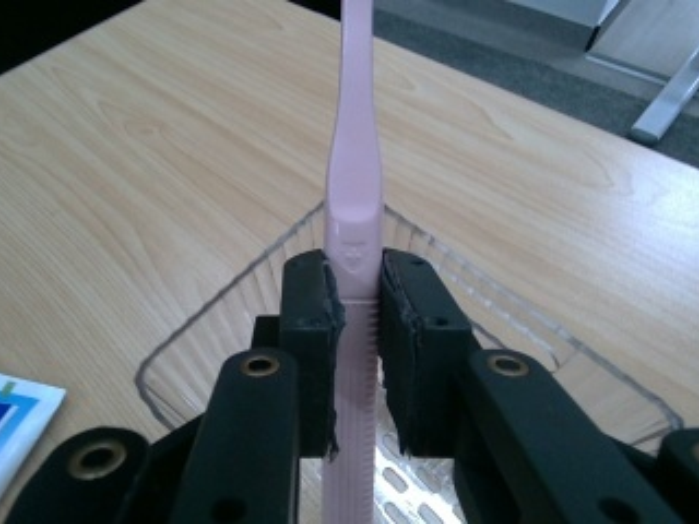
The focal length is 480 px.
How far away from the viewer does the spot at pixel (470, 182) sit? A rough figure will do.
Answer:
31 cm.
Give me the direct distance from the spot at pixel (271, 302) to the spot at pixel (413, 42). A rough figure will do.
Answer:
145 cm.
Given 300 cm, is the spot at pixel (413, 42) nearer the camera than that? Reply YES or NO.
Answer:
YES.
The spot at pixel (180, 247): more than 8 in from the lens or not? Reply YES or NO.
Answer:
YES.
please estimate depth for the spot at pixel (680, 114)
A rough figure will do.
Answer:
124 cm.
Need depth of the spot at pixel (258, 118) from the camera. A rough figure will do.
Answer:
35 cm.
